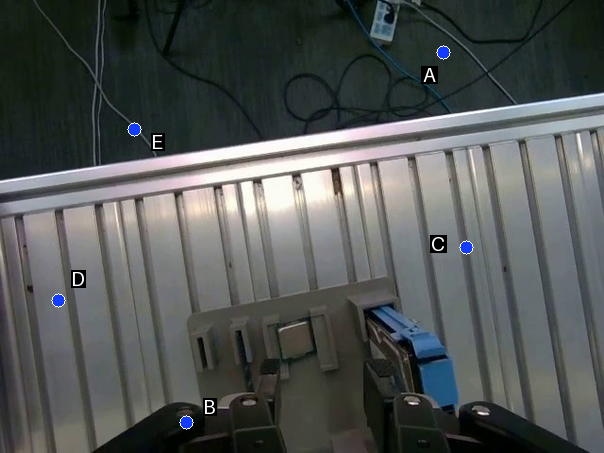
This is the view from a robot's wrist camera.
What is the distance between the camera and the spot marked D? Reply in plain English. That's 36.9 cm.
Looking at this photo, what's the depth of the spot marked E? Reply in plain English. 121.3 cm, roughly.
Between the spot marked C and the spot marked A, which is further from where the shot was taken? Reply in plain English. The spot marked A sits farther back.
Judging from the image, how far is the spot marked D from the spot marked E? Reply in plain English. Approximately 97.9 cm.
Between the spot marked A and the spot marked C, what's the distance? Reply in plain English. Approximately 111.9 cm.
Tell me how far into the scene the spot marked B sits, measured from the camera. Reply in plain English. Maybe 10.5 cm.
